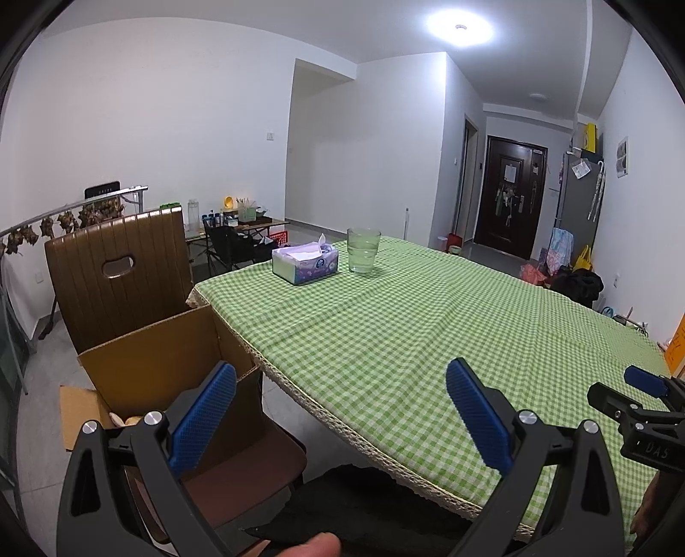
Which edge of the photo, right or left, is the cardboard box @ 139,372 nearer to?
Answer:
left
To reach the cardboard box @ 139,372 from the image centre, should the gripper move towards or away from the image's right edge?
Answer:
away from
